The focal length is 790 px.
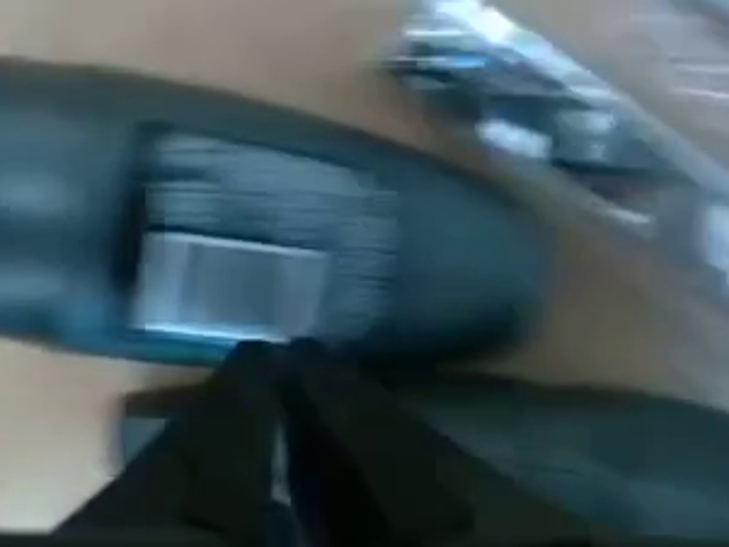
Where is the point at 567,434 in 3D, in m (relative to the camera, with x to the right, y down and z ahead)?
(0.027, 0.022, 0.119)

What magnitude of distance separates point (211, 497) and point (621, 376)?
0.308ft

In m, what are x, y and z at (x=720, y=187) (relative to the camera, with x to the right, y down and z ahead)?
(0.051, -0.013, 0.127)

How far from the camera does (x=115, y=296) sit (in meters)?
0.099

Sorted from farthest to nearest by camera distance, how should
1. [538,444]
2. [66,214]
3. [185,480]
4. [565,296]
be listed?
[565,296]
[538,444]
[66,214]
[185,480]

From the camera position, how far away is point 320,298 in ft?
0.354

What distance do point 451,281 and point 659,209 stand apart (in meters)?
0.036

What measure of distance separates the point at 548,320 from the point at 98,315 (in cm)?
7.5

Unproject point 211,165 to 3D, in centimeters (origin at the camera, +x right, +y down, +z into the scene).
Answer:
(-2.0, -1.4, 9.9)

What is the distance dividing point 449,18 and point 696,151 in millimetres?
41

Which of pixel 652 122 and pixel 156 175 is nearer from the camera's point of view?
pixel 156 175

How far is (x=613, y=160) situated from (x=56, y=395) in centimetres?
11.0

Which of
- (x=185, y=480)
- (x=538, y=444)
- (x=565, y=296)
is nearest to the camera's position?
(x=185, y=480)

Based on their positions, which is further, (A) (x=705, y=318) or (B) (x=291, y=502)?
(A) (x=705, y=318)

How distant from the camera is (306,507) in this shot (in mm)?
92

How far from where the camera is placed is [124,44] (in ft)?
0.429

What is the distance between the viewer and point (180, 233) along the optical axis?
0.099 m

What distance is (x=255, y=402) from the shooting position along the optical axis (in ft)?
0.274

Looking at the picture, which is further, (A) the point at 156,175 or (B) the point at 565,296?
(B) the point at 565,296

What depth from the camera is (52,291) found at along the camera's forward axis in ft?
0.319

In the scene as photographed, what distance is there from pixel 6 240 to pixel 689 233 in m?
0.099

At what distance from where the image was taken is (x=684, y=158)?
12.6 cm

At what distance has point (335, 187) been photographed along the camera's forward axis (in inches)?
4.17
